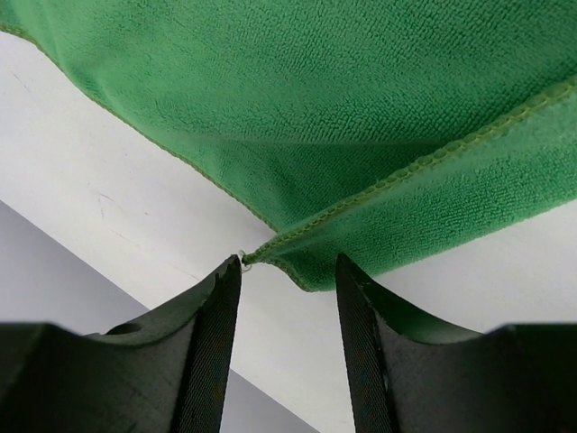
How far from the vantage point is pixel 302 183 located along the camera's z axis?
14.6 cm

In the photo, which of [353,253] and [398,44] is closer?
[398,44]

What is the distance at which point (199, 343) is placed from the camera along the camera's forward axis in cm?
8.3

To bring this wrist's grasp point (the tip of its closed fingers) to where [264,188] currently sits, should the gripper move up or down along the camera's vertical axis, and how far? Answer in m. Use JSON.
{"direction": "up", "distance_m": 0.030}

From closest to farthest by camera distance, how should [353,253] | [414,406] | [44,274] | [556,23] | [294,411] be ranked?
1. [414,406]
2. [556,23]
3. [353,253]
4. [294,411]
5. [44,274]

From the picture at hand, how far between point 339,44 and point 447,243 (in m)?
0.08

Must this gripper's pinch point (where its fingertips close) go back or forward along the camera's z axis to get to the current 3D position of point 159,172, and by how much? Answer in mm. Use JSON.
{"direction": "forward", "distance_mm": 52}

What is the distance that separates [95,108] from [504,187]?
0.664ft

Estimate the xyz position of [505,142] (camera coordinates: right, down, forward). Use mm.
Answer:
(59, -21, 97)

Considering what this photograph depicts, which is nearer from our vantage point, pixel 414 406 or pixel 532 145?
pixel 414 406

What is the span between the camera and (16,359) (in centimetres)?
3.3

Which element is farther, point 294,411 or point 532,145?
point 294,411

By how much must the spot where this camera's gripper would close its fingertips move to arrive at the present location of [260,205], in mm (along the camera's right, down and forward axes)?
(-14, -23, 17)

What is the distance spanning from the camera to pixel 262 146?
0.14m

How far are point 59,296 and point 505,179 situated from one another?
44.8cm

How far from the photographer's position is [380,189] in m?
0.12

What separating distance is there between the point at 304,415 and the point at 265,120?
0.29 metres

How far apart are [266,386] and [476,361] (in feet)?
1.05

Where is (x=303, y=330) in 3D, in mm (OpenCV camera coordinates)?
(7, 74, 230)

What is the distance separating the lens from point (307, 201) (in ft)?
0.49

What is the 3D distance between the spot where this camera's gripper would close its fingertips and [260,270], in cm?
6.6

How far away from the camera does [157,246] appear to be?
260 millimetres

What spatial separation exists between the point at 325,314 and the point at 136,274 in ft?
0.63

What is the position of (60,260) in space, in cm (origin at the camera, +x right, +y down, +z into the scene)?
(-27.8, 5.2, 41.7)

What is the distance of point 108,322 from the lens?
0.39 meters

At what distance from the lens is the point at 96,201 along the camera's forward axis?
26.5 cm

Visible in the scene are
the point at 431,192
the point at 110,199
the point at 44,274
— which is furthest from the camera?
the point at 44,274
